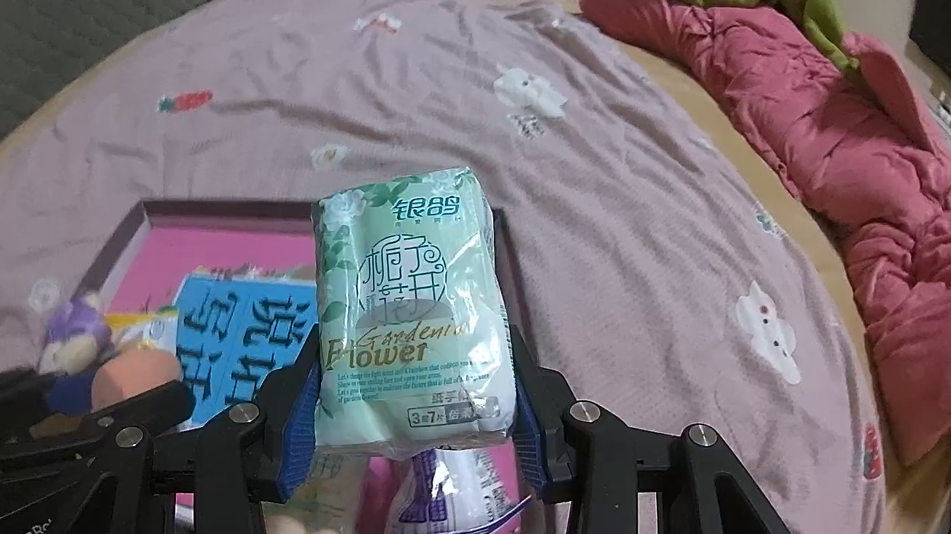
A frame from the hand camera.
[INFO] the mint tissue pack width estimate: 4.8 cm
